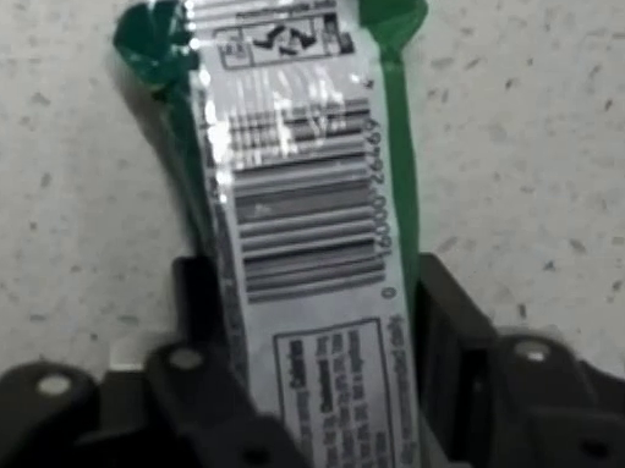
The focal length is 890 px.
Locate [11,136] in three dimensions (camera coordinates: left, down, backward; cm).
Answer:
(5.8, -1.9, -16.7)

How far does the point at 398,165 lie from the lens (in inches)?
6.17

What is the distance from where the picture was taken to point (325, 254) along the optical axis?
0.154m

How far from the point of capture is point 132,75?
168 millimetres

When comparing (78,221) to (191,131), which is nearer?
(191,131)

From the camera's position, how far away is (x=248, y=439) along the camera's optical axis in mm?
102

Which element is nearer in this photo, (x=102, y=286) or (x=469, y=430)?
(x=469, y=430)

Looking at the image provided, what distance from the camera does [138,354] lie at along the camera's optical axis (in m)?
0.137

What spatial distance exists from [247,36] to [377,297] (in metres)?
0.050

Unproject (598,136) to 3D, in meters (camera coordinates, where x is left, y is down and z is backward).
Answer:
(-0.053, -0.019, -0.183)

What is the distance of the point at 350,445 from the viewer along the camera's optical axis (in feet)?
0.516

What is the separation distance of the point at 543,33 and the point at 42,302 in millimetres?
110

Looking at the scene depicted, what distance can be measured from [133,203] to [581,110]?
0.286ft

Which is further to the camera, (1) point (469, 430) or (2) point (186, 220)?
(2) point (186, 220)

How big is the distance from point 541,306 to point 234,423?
10.0cm

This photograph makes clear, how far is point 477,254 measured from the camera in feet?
0.606

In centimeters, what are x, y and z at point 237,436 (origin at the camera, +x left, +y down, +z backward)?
(0.9, 2.3, -10.2)

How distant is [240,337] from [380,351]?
0.080ft

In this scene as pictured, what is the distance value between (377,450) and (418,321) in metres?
0.024

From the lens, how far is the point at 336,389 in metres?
0.156

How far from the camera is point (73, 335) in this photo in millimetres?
176
